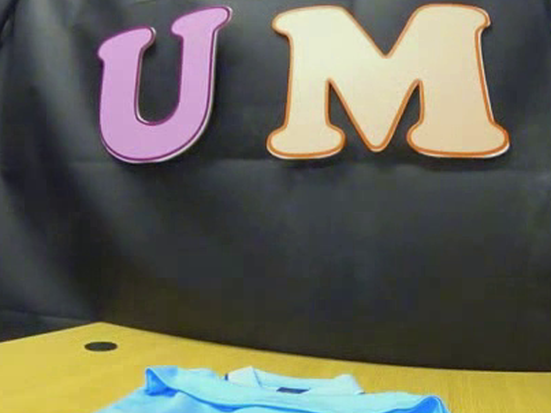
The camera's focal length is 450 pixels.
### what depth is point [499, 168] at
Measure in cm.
Roughly 55.7 centimeters from the viewpoint.

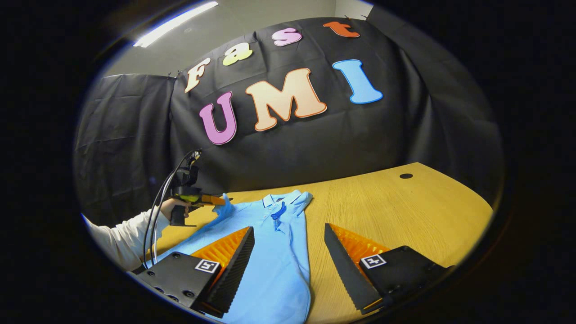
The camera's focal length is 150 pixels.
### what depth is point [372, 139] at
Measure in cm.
Roughly 56.1 centimeters from the viewpoint.

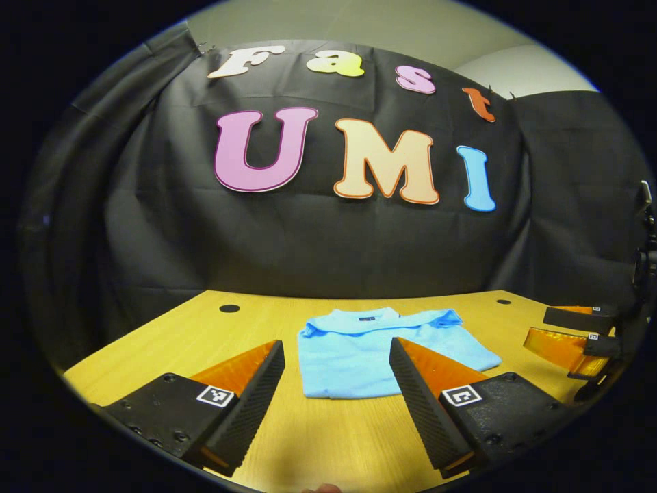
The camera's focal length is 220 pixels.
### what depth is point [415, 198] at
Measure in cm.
Roughly 60.2 centimeters from the viewpoint.

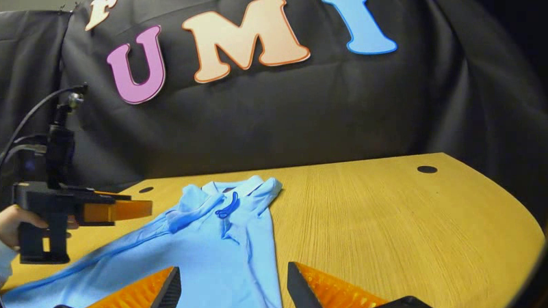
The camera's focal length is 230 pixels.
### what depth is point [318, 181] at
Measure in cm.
Roughly 50.1 centimeters from the viewpoint.

